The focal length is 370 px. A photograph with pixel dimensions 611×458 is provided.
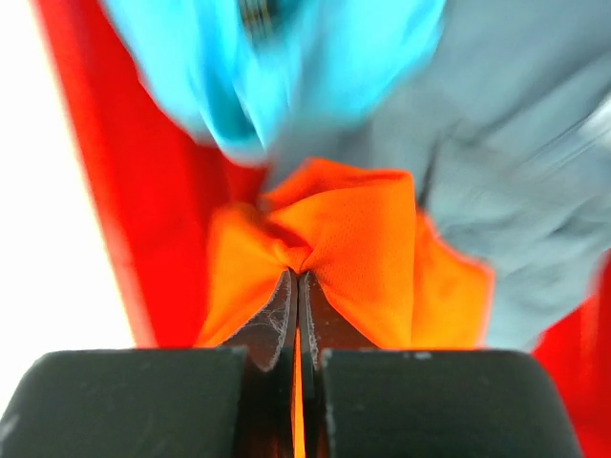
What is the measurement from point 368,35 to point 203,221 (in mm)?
143

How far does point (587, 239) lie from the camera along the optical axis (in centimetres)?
19.2

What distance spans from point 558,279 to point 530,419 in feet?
0.724

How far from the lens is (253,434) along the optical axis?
44 mm

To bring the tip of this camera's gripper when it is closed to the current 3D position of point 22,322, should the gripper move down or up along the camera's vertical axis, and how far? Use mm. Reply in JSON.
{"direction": "down", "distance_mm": 49}

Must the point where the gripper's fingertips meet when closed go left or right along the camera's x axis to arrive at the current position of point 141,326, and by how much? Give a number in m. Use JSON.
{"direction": "left", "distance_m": 0.081}

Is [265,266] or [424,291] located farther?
[424,291]

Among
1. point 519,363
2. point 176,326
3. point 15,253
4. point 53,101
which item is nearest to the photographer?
point 519,363

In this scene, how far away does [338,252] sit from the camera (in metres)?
0.142

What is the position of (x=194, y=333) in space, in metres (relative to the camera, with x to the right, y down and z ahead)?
(-0.066, 0.062, 0.223)

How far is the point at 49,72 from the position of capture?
23.9 centimetres

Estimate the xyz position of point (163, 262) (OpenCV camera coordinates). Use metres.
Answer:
(-0.077, 0.018, 0.205)

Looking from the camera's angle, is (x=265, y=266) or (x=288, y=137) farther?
(x=288, y=137)

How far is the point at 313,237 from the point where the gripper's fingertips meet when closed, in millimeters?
19

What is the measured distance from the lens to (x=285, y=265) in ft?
0.479

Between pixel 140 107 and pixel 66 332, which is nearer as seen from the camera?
pixel 140 107

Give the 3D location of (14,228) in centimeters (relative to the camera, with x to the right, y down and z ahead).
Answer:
(-20.5, -0.1, 26.2)

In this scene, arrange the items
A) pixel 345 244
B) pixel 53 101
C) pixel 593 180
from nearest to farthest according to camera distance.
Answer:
pixel 345 244, pixel 593 180, pixel 53 101

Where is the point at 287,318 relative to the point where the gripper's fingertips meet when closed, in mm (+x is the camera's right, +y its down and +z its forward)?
(-2, 2, -52)

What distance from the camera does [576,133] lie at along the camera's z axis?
0.172 metres

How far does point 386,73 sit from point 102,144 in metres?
0.138

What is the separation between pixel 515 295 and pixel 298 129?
0.522 feet

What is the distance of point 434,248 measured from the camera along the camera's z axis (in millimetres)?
200

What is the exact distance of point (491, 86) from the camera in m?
0.181

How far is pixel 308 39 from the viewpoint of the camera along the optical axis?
0.164 meters

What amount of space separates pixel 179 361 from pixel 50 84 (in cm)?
27.9

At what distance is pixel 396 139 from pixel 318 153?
4.3 centimetres
